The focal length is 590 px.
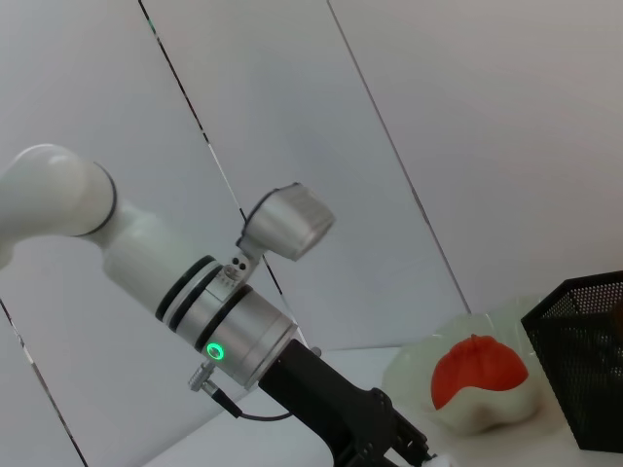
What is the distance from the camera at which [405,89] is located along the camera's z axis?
0.67 m

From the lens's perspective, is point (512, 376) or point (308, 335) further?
point (308, 335)

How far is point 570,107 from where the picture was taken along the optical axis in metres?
0.54

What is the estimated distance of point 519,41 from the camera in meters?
0.55

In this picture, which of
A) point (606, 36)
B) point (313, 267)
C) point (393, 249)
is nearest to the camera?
point (606, 36)

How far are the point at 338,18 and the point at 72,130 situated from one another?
1.530ft

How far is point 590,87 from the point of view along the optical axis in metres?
0.52

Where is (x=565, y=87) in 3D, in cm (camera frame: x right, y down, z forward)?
(22.3, -13.4, 53.9)

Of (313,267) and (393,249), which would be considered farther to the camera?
(313,267)

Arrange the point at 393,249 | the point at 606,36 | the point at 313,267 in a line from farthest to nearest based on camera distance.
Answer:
the point at 313,267 → the point at 393,249 → the point at 606,36

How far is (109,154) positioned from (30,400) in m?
0.39

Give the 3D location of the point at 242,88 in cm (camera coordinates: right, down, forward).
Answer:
(-11.5, -22.4, 90.1)

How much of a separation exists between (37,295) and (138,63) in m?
0.40

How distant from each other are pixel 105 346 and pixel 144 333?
0.06 metres

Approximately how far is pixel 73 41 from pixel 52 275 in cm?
36.8

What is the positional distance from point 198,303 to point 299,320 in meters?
0.64

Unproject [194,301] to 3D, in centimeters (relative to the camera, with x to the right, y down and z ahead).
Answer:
(-8.6, 4.6, 41.0)

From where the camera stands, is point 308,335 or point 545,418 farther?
point 308,335

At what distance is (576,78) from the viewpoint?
1.732 feet

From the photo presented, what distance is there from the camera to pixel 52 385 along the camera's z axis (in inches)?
34.35

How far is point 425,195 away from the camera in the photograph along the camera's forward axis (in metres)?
0.71

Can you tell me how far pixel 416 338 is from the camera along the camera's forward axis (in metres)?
0.83

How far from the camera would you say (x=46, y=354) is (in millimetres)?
873
